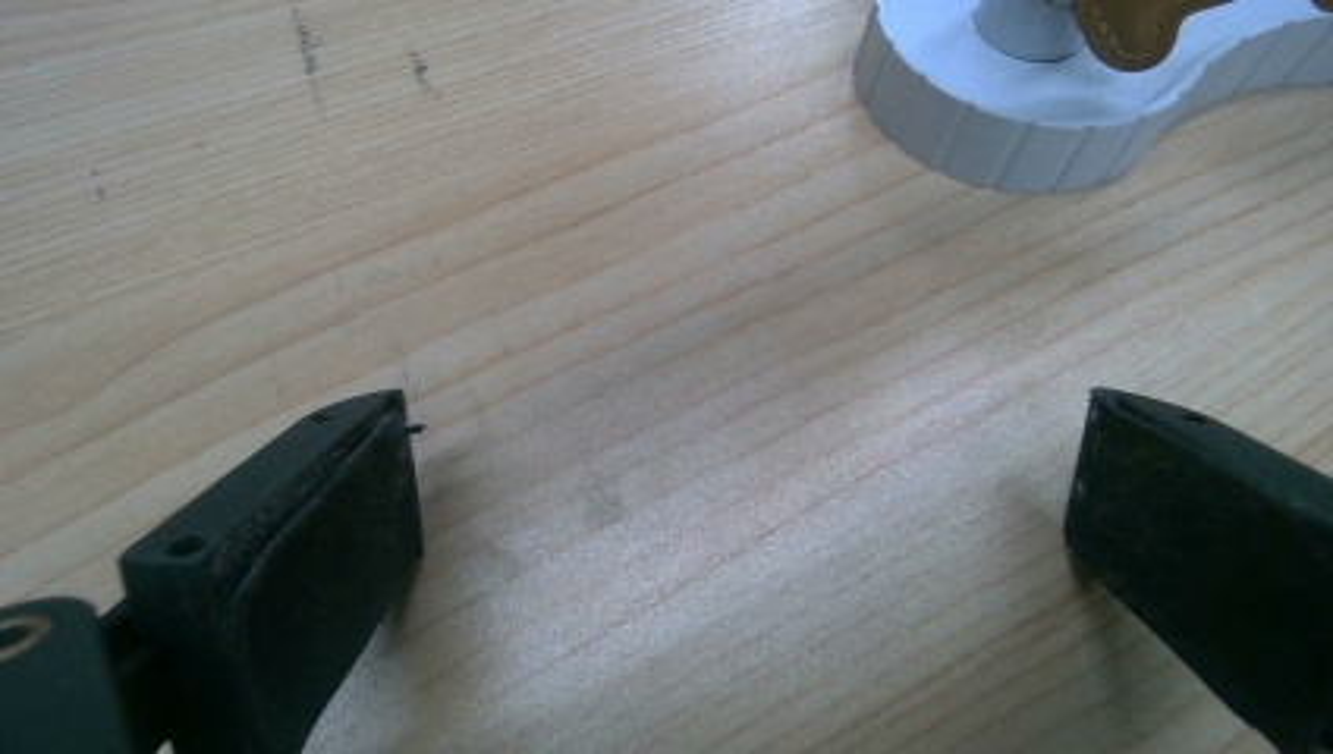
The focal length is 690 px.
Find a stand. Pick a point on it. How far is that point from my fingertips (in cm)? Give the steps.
Where the fingertips would meet: at (725, 422), depth ~ 11.4 cm
Stand: at (1039, 108), depth ~ 11.2 cm
Ahead = object depth - fingertip depth = 11.2 - 11.4 = -0.2 cm
Right of the fingertips ~ 5.2 cm
Down from the fingertips ~ -5.2 cm
Straight-line distance = sqrt(ahead**2 + right**2 + down**2) = sqrt((-0.2)**2 + 5.2**2 + (-5.2)**2) = 7.4 cm
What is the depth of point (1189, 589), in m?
0.070
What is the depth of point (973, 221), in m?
0.119
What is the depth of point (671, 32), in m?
0.141
